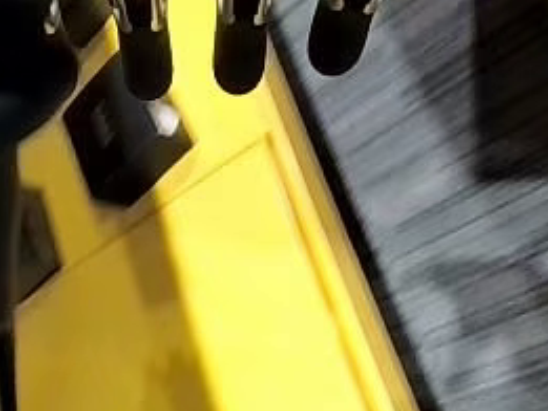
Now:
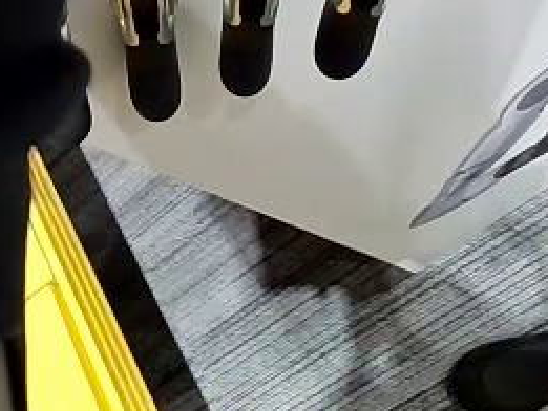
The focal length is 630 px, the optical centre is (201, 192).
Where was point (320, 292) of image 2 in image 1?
[543, 185]
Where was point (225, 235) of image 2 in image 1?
[434, 122]
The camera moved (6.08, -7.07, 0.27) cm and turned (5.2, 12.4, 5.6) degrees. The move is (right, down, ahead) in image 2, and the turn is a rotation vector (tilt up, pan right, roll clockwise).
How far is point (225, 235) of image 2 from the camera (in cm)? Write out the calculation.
In image 1: (434, 122)
Lens distortion: small
Corrected for the turn = (434, 122) rotated by (-5.2, -12.4, -5.6) degrees = (283, 167)
Disparity in y = 167 - 235 = -68 px
Pixels from centre = 167 - 192 = -25 px
Depth = (focal length * move down - pixels from centre * move ahead) / disparity = (630 * (-7.07) - (-25) * 0.27) / (-68) = (-4454.1 - (-6.75)) / (-68) = -4447.35 / (-68) = 65.4 cm
